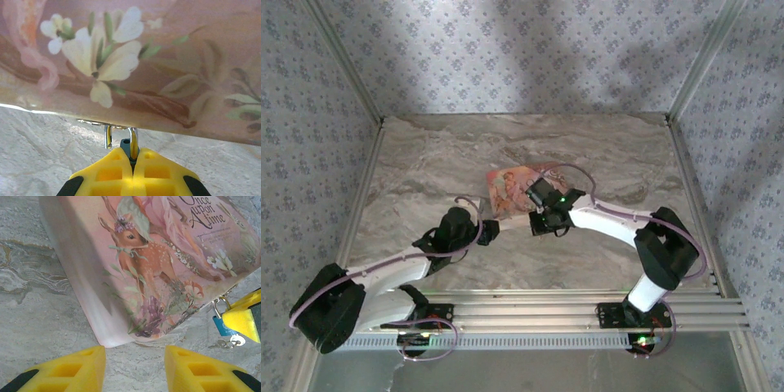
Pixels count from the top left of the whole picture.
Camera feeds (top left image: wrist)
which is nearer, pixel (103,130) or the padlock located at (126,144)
Closer: the padlock located at (126,144)
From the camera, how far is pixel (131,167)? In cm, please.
Somewhere near 7.5 centimetres.
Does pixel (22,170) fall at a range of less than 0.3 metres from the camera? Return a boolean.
True
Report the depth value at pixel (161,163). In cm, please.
Depth: 7.3 centimetres.
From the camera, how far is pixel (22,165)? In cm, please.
17.1 centimetres, roughly.
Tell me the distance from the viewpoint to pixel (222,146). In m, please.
Its depth is about 0.132 metres.
